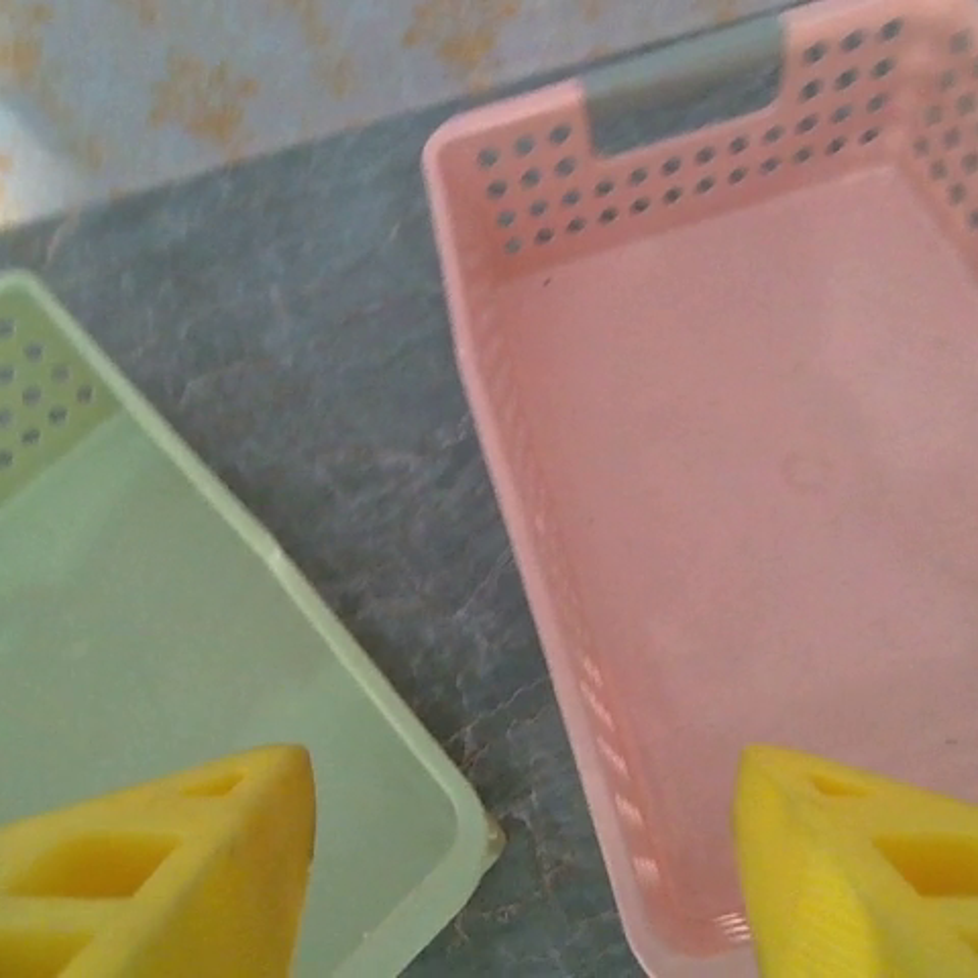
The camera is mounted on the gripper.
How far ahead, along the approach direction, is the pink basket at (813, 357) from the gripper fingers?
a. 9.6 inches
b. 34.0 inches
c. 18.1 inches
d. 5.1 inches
a
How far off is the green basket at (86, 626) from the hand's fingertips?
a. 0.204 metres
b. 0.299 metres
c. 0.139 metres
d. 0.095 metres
b
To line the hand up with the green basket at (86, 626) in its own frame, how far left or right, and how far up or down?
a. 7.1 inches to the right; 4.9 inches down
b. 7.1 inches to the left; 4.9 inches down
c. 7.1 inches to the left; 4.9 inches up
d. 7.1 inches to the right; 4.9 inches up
b
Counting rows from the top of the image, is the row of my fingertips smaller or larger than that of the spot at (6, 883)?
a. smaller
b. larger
a
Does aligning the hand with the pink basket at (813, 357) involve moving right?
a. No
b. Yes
b
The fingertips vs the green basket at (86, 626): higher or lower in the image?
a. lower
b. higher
a
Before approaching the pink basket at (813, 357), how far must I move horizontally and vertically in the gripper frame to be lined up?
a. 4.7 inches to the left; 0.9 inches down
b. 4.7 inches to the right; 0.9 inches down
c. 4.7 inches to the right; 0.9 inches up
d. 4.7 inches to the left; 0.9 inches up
b
